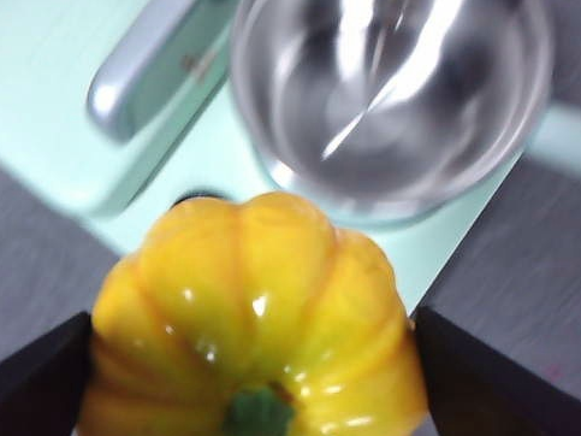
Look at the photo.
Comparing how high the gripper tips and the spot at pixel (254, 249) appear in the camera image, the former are lower.
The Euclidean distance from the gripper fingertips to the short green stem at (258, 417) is 0.028 m.
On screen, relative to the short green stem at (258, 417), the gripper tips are higher.
